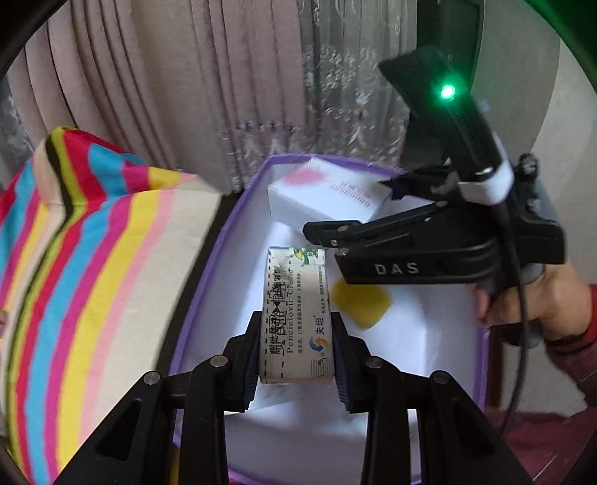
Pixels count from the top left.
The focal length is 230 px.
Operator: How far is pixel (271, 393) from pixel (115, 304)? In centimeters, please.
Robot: 18.1 centimeters
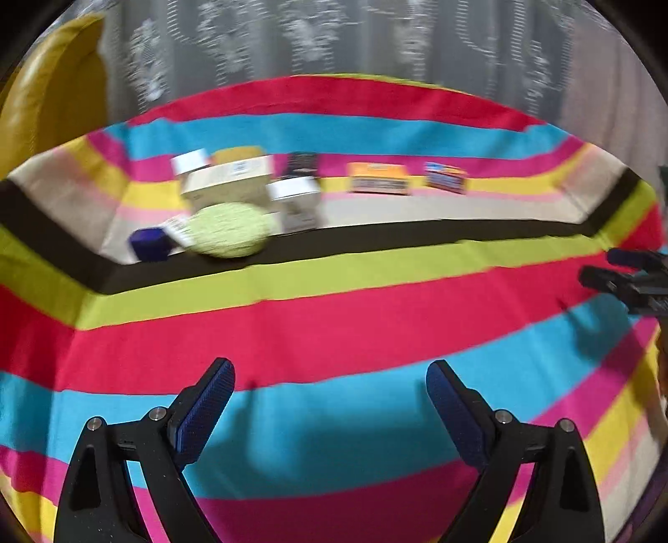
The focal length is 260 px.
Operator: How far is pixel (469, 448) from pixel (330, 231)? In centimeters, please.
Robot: 21.7 centimeters
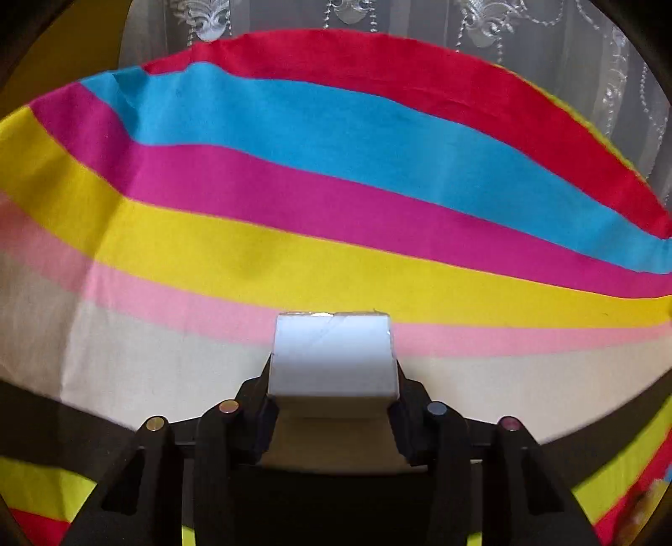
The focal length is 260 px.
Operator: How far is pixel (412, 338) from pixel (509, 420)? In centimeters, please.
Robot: 7.6 centimeters
